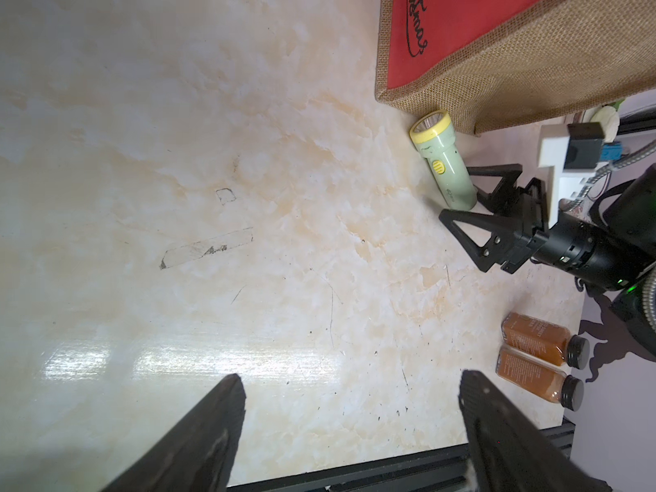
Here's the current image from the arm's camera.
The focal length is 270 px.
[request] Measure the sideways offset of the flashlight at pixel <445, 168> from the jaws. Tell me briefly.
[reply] I'd say 112 mm to the right.
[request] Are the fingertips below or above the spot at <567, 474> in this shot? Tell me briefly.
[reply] In the shot, the fingertips are above the spot at <567, 474>.
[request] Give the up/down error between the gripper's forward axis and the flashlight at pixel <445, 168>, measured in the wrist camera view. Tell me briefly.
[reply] Approximately 9 mm up.
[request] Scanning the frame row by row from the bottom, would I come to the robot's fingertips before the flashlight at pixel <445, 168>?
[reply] Yes.
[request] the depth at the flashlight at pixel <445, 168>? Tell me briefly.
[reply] 322 mm, roughly.
